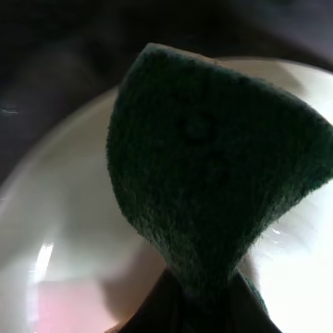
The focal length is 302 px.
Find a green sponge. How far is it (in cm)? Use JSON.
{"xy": [217, 166], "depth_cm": 7.3}
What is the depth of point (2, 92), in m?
0.11
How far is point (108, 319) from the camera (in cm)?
12.0
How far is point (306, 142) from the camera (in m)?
0.07
